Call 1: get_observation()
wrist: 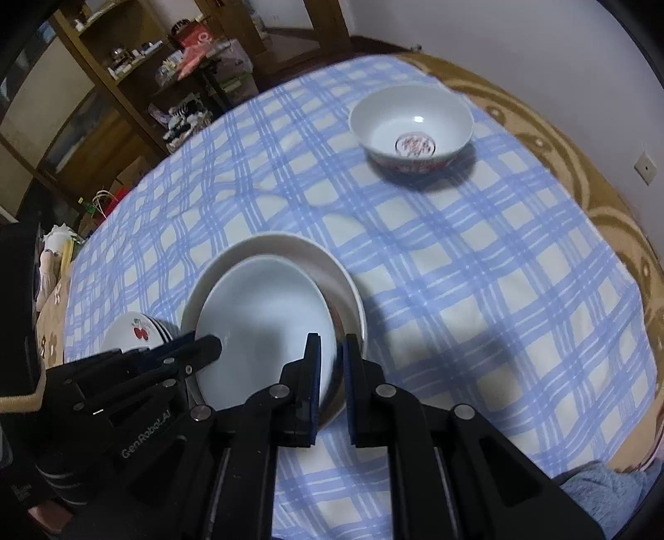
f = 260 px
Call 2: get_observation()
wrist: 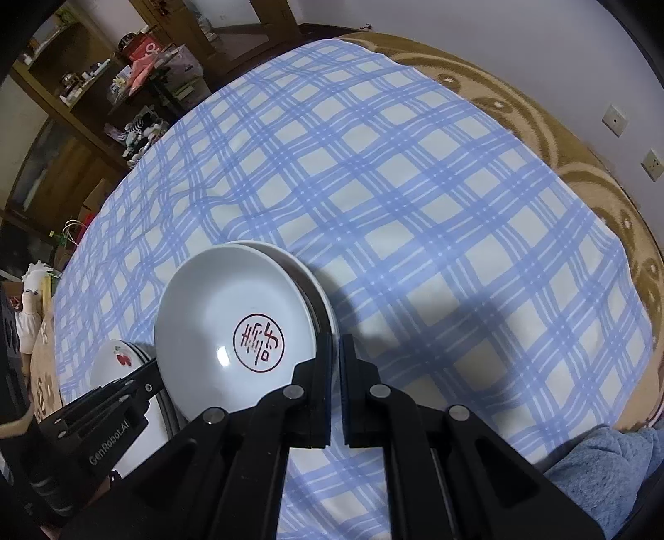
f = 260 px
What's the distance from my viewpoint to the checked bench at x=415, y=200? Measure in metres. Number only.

0.187

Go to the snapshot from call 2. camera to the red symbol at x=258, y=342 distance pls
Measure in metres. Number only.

0.159

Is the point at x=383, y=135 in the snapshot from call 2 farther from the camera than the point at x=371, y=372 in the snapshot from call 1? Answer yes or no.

Yes.

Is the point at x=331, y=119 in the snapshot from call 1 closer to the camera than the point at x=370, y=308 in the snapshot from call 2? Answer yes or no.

No.

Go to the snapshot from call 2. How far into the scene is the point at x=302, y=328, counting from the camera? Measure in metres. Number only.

0.144

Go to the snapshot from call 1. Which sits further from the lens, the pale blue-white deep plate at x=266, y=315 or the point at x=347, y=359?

pale blue-white deep plate at x=266, y=315

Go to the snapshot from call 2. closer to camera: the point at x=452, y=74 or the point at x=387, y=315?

point at x=387, y=315

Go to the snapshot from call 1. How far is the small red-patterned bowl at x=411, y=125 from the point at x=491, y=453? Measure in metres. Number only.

0.279

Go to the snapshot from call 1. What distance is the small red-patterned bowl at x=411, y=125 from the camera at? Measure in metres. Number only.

0.229

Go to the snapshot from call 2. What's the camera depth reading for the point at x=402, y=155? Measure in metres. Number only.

0.203

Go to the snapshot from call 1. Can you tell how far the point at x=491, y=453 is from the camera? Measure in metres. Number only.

0.047

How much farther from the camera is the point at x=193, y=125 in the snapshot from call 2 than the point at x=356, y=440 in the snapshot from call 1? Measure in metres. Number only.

0.253

